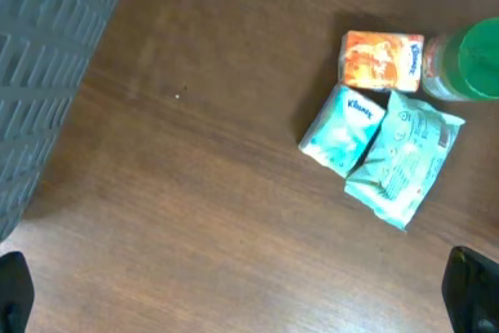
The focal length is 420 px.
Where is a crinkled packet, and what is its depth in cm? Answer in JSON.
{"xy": [390, 182], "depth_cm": 38.4}
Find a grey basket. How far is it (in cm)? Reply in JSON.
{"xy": [3, 40], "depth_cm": 21.0}
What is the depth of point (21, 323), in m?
0.093
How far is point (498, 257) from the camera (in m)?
0.431
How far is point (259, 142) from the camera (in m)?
0.421
